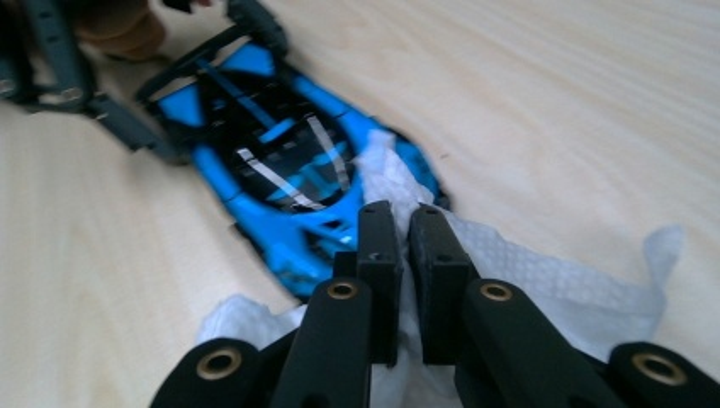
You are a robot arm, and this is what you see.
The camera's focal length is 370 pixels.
Q: What's the range from the camera to the surface at (659, 369)? Tell me briefly.
A: Roughly 5.2 centimeters.
Q: Is the white wet wipe at pixel (545, 274) nearer to the camera than the surface at (659, 63), or the other way round? Tell me briefly.
A: Going with the white wet wipe at pixel (545, 274).
Q: the surface at (427, 269) or the surface at (635, 92) nearer to camera
Answer in a sentence.
A: I'd say the surface at (427, 269).
Q: I'm checking: the surface at (435, 373) further than 6 centimeters from the camera?
A: yes
